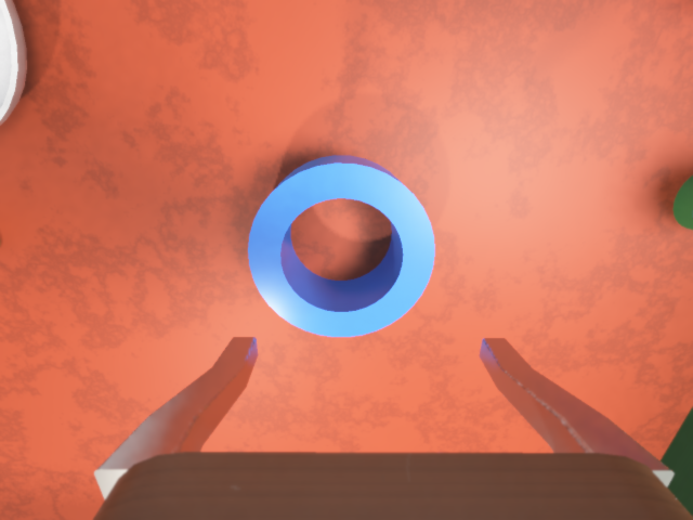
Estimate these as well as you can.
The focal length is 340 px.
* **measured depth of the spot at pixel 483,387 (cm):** 31.5
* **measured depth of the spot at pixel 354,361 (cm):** 30.0
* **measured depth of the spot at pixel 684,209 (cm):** 24.5
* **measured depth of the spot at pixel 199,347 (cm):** 29.1
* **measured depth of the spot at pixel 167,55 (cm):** 21.0
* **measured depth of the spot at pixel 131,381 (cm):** 30.3
